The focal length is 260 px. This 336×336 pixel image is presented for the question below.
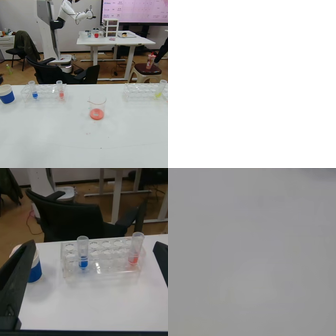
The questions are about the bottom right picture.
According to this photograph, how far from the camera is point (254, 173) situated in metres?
0.440

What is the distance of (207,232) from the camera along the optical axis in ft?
1.045

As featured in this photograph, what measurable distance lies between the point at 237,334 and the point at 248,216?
0.568ft

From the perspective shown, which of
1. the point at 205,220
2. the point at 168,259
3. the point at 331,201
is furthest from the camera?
the point at 331,201

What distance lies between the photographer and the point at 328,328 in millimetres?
251

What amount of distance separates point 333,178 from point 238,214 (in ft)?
0.703

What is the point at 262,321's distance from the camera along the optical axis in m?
0.245

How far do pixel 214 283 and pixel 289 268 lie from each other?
89 mm

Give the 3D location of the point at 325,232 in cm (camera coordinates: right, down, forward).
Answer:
(9.8, -2.6, 35.2)

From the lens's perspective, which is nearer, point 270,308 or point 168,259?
point 270,308

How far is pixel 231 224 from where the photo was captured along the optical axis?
33.8 centimetres

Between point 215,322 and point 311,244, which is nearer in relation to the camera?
point 215,322

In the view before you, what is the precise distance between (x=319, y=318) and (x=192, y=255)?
0.150 metres

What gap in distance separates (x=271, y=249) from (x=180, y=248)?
0.108 meters

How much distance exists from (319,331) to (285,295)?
46mm

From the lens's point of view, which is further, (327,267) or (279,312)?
(327,267)

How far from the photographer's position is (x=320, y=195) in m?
0.420

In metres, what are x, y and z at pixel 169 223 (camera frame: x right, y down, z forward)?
(-0.107, -0.036, 0.321)

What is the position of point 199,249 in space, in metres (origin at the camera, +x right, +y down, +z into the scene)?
(-0.061, -0.003, 0.297)

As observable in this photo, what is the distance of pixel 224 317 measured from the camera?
0.792 ft

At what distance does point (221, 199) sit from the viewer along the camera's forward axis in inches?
14.64

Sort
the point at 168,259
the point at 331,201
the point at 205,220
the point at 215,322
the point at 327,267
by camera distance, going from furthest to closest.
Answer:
1. the point at 331,201
2. the point at 205,220
3. the point at 327,267
4. the point at 168,259
5. the point at 215,322

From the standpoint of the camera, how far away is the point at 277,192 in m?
0.408
